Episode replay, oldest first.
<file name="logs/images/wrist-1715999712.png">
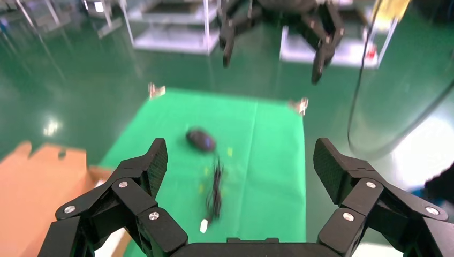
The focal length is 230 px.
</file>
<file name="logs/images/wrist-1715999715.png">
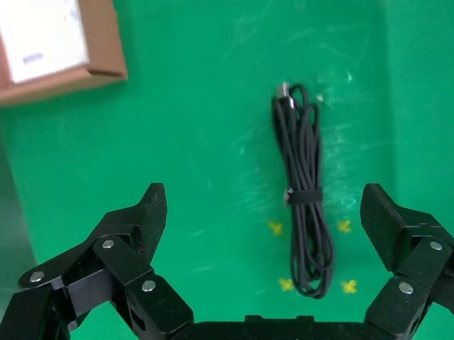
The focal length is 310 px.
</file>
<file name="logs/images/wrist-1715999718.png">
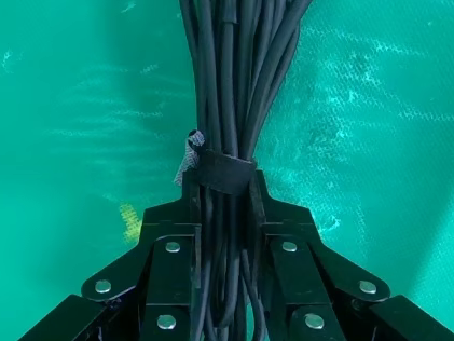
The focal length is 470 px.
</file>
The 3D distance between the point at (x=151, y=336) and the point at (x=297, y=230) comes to 5.5 cm.
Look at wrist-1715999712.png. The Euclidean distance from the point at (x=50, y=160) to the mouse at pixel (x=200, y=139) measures 40.4 cm.
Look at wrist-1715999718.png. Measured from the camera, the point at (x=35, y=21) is 16.9 cm away.
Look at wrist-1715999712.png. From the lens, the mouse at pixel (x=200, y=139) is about 67.6 cm away.
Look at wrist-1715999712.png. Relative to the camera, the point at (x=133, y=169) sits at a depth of 11.9 cm.
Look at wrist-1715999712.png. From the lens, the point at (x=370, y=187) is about 10.1 cm away.
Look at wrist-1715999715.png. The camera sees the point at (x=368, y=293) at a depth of 28.5 cm.
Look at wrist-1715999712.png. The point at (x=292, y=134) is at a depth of 73.0 cm.
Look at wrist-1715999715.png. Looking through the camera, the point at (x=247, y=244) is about 31.5 cm away.
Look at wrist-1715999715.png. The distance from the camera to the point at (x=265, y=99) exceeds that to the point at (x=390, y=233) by 16.0 cm.
